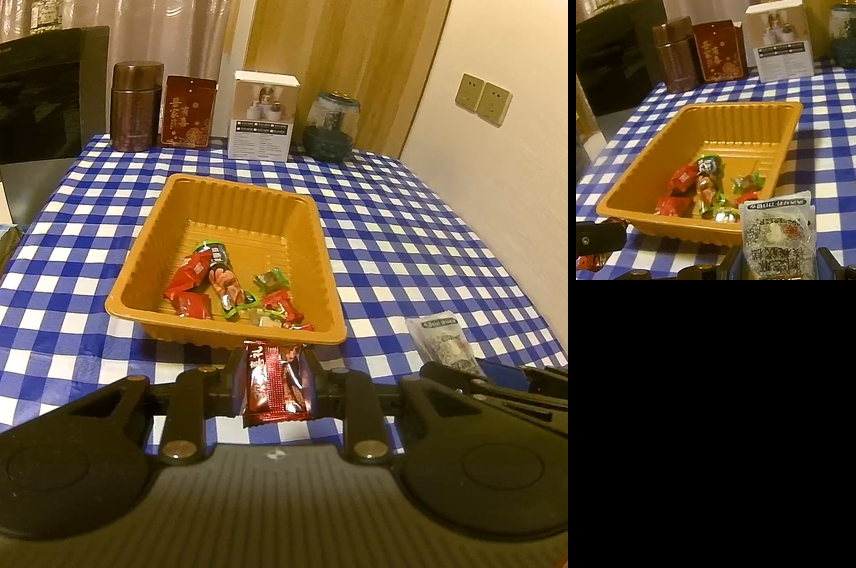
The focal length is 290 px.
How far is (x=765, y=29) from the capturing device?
0.659 meters

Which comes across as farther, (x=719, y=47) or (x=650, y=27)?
(x=650, y=27)

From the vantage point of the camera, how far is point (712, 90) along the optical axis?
0.762 m

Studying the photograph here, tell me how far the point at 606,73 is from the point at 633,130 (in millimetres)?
481

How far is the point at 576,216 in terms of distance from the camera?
46.0 centimetres

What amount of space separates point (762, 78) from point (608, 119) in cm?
69.7

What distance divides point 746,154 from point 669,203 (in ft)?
0.534

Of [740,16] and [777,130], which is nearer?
[777,130]

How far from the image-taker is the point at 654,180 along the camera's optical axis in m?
0.433

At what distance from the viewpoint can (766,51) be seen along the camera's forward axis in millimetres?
689

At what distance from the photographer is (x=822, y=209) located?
333mm

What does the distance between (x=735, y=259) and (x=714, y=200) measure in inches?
10.78

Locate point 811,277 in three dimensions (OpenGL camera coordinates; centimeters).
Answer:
(4.1, -6.1, -11.8)

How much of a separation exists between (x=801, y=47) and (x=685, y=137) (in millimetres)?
356

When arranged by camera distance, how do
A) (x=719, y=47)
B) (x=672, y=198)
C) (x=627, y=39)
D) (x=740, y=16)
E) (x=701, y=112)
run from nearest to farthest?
1. (x=672, y=198)
2. (x=701, y=112)
3. (x=719, y=47)
4. (x=627, y=39)
5. (x=740, y=16)

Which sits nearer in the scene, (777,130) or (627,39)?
(777,130)

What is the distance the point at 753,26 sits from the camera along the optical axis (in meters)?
0.665

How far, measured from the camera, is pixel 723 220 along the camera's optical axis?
13.29 inches

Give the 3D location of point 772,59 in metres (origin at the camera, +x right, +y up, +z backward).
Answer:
(0.128, 0.195, -0.696)

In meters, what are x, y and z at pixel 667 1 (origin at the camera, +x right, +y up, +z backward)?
(-0.316, 0.822, -1.631)

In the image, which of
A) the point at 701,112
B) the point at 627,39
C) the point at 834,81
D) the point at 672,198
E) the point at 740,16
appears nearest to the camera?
the point at 672,198

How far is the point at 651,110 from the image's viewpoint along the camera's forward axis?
75.6 cm

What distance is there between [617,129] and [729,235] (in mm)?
981
